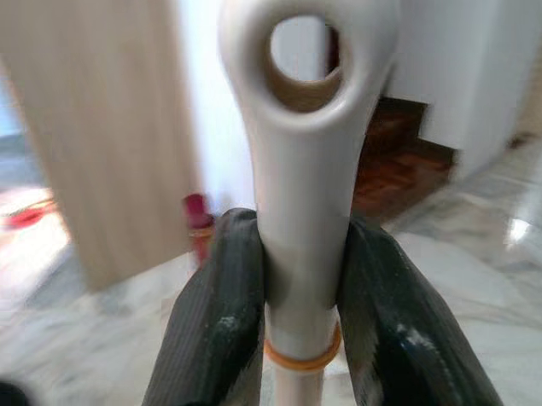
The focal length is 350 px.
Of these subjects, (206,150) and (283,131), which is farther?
(206,150)

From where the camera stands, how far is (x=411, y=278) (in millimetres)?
65

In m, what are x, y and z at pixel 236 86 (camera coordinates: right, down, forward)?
(-0.006, -0.021, 0.061)

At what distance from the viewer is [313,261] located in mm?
76

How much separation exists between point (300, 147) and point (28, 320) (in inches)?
49.50

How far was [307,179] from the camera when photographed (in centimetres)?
6.5

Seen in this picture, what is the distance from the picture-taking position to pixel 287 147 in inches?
2.46

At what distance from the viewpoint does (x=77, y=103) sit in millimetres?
885

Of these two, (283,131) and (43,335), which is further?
(43,335)

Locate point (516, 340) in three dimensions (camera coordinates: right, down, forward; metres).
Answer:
(0.640, 0.359, 0.901)

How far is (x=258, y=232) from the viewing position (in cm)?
7.7

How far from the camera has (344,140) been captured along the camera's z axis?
0.062 meters

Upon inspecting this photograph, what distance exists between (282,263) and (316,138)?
30mm

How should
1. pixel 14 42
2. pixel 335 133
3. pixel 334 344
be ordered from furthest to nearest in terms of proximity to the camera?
pixel 14 42
pixel 334 344
pixel 335 133

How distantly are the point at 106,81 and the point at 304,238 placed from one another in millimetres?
990

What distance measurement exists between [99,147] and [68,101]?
0.134 m

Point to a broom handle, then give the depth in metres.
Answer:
[306,169], 0.064 metres

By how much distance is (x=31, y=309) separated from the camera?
107.0cm
